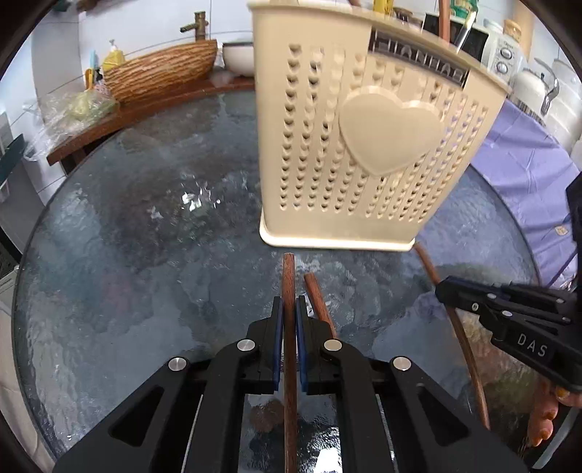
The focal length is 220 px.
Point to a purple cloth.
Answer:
(520, 160)

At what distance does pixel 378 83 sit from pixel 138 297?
0.645 ft

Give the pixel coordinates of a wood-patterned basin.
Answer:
(163, 69)

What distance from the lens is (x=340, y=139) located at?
9.9 centimetres

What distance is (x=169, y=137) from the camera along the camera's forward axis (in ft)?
0.924

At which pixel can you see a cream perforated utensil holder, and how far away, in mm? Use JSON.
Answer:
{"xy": [363, 145], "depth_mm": 100}

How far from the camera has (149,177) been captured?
8.61 inches

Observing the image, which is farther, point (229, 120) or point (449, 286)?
point (229, 120)

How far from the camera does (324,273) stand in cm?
16.0

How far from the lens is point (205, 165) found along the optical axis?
9.20 inches

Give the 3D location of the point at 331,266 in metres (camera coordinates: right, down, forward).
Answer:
(0.031, 0.016, 0.164)

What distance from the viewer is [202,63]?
0.445 m

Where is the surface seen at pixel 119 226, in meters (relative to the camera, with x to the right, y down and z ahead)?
(-0.169, -0.018, 0.173)

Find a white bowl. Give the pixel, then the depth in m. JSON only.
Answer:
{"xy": [238, 56], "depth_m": 0.452}

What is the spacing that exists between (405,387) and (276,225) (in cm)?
12.8

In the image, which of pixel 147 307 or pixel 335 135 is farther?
pixel 147 307

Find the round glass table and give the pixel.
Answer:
[127, 237]

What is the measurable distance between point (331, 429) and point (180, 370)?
0.095 meters

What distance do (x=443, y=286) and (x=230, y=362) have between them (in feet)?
0.515

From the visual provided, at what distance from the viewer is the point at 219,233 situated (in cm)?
17.5

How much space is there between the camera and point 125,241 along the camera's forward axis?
0.163 meters

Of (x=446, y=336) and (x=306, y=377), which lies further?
(x=446, y=336)
